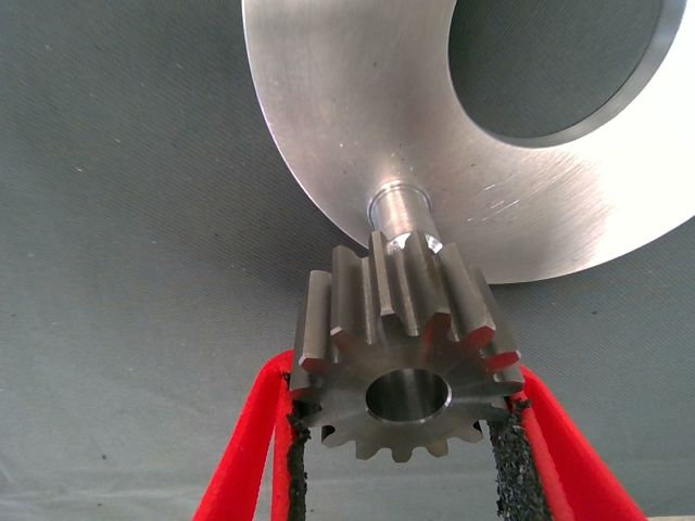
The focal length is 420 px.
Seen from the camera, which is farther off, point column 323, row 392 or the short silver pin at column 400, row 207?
the short silver pin at column 400, row 207

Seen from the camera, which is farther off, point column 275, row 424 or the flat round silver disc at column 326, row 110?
the flat round silver disc at column 326, row 110

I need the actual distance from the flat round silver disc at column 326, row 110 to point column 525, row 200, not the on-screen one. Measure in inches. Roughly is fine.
2 inches

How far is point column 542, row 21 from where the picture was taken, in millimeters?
93 millimeters

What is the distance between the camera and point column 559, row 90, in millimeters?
101 millimeters

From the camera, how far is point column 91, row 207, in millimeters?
114 millimeters

